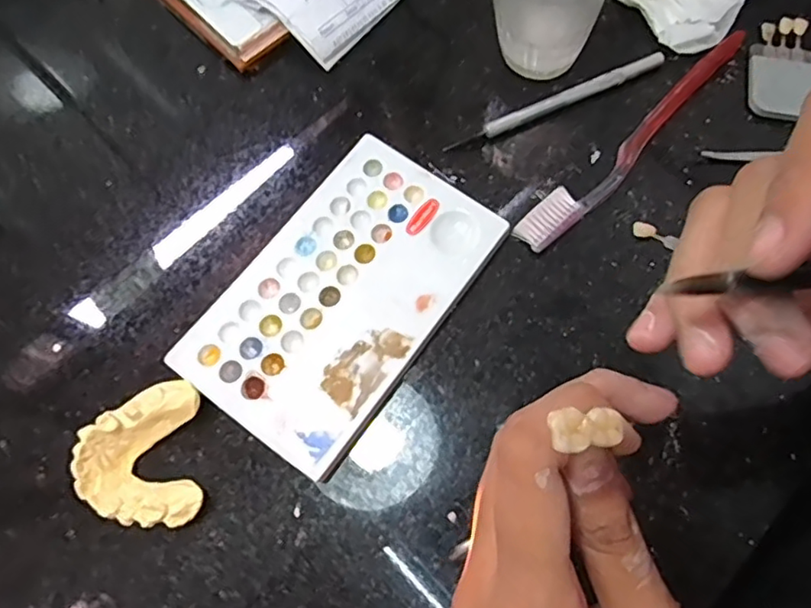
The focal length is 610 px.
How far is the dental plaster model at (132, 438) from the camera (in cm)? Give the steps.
Edges: (172, 380), (172, 528)
True span across the view ≈ 6.6 cm
Apparent span = 528 − 380 = 148 px
Distance = focal length × true span ÷ apparent span = 610 × 6.6 ÷ 148 = 27.2 cm
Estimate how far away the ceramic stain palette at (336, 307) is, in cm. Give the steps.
Edges: (437, 175), (241, 425)
True span across the view ≈ 15.8 cm
Apparent span = √((437 − 241)² + (425 − 175)²) = 318 px
Distance = focal length × true span ÷ apparent span = 610 × 15.8 ÷ 318 = 30.3 cm
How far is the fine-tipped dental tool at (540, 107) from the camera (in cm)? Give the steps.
Edges: (442, 150), (665, 57)
True span across the view ≈ 13.8 cm
Apparent span = √((665 − 442)² + (150 − 57)²) = 242 px
Distance = focal length × true span ÷ apparent span = 610 × 13.8 ÷ 242 = 34.8 cm
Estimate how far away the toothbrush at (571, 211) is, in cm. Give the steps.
Edges: (522, 241), (742, 44)
True span across the view ≈ 16.3 cm
Apparent span = √((742 − 522)² + (241 − 44)²) = 295 px
Distance = focal length × true span ÷ apparent span = 610 × 16.3 ÷ 295 = 33.7 cm
